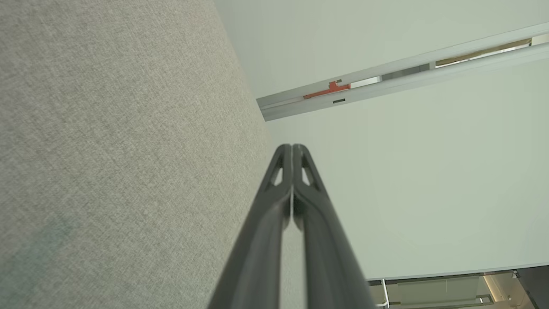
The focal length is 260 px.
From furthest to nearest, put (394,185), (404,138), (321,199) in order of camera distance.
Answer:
(394,185)
(404,138)
(321,199)

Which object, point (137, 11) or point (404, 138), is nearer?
point (137, 11)

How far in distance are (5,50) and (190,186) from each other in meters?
0.148

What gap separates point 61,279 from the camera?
13.6 cm

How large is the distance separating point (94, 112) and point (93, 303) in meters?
0.111

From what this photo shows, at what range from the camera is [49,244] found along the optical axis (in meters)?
0.133

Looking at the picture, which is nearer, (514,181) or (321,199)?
(321,199)

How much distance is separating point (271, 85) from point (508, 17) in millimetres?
606

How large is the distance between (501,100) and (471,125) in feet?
0.318

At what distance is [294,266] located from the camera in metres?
0.436

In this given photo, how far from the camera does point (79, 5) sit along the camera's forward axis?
0.163 metres

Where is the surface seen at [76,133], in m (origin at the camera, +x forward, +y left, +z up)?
(0.151, 0.115, 0.012)

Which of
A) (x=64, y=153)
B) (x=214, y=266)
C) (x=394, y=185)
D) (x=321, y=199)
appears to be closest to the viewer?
(x=321, y=199)

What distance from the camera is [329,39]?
65.0cm

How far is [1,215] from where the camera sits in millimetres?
117

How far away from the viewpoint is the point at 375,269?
1.145m

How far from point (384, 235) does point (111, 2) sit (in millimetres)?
1093

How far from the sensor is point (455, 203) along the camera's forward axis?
0.880m

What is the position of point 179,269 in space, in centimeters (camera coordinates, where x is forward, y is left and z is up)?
(20.8, 7.3, -9.0)

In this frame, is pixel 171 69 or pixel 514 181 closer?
pixel 171 69

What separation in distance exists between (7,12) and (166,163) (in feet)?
0.422

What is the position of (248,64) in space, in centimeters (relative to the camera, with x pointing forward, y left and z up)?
(72.1, 7.2, 25.6)

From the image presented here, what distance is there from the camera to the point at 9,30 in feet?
0.413
